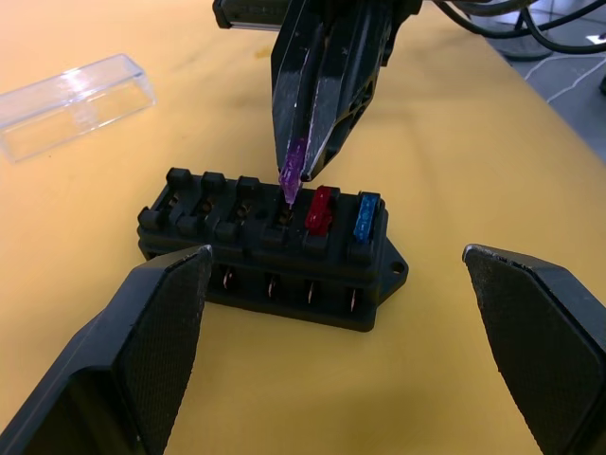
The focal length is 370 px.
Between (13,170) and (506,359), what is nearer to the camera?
(506,359)

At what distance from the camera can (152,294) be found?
6.8 centimetres

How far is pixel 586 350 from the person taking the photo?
5.8 cm

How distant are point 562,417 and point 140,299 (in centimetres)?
7.9

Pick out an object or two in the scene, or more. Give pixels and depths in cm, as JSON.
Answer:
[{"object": "blue fuse", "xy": [367, 216], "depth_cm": 12.6}, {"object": "black fuse box", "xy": [274, 260], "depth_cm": 12.9}, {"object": "red fuse", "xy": [322, 209], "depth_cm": 13.1}]

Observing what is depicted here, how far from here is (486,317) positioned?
9.3 centimetres

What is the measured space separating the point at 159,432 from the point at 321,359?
0.224 feet

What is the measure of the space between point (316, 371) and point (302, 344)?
0.45 inches

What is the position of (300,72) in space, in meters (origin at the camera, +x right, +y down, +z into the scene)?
(0.001, -0.052, 0.126)

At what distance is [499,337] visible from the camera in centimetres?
8.5

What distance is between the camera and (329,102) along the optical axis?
12.3 centimetres

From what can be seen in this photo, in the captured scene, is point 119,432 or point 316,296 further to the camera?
point 316,296

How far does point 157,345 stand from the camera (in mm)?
68

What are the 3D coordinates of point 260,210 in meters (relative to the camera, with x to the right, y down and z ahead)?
(-0.014, -0.005, 0.139)

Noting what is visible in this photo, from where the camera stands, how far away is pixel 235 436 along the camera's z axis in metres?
0.105

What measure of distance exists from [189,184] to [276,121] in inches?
1.81

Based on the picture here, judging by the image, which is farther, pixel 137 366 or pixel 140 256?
pixel 140 256

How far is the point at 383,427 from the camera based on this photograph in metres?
0.105
